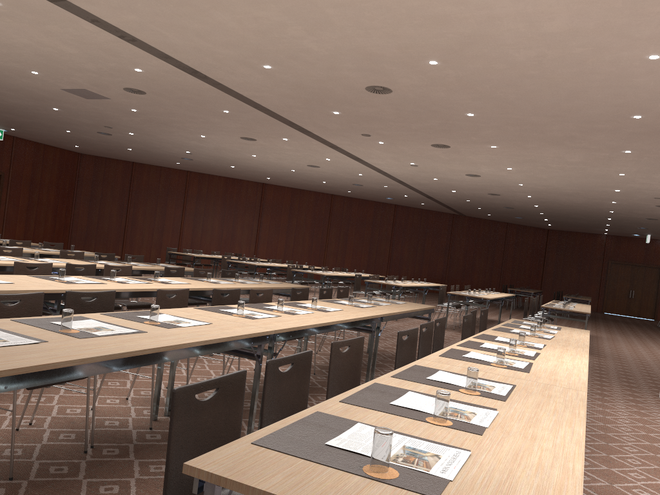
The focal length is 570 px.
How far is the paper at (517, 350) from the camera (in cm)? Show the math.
Edges: (482, 344), (535, 354)
Real size ≈ 42.2 cm
Size in pixels = √((535 − 482)² + (354 − 344)²) = 54 px
Depth = focal length × real size / size in pixels = 570 × 42.2 / 54 = 445.4 cm
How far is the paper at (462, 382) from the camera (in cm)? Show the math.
Edges: (431, 374), (510, 391)
Real size ≈ 41.8 cm
Size in pixels = √((510 − 431)² + (391 − 374)²) = 81 px
Depth = focal length × real size / size in pixels = 570 × 41.8 / 81 = 294.1 cm
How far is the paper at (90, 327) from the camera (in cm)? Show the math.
Edges: (51, 322), (139, 331)
Real size ≈ 50.2 cm
Size in pixels = √((139 − 51)² + (331 − 322)²) = 88 px
Depth = focal length × real size / size in pixels = 570 × 50.2 / 88 = 325.2 cm
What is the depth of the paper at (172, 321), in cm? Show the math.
Edges: (136, 316), (209, 323)
Real size ≈ 49.2 cm
Size in pixels = √((209 − 136)² + (323 − 316)²) = 73 px
Depth = focal length × real size / size in pixels = 570 × 49.2 / 73 = 384.2 cm
